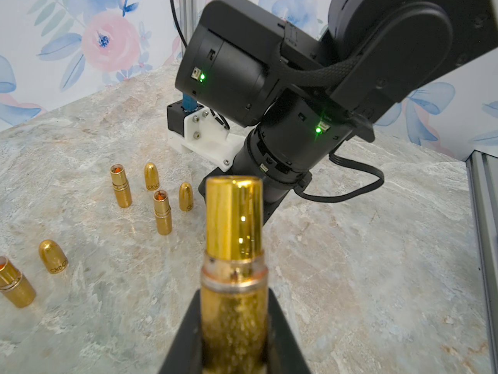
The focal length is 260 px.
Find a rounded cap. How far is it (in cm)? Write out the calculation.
Pixel: (233, 192)
Edges: (207, 218), (262, 217)
Apparent size = sqrt((262 - 207)^2 + (218 - 217)^2) = 55 px
Actual size ≈ 1.5 cm
Depth = focal length * actual size / apparent size = 260 * 1.5 / 55 = 7.1 cm
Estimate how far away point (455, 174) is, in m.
0.456
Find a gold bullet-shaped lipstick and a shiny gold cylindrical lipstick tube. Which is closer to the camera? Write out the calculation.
Gold bullet-shaped lipstick: at (122, 190), depth ≈ 33.6 cm
Shiny gold cylindrical lipstick tube: at (235, 271), depth ≈ 6.5 cm
Compare the depths: 6.5 < 33.6
Closer: shiny gold cylindrical lipstick tube
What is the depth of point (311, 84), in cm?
15.6
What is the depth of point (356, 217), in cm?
37.2
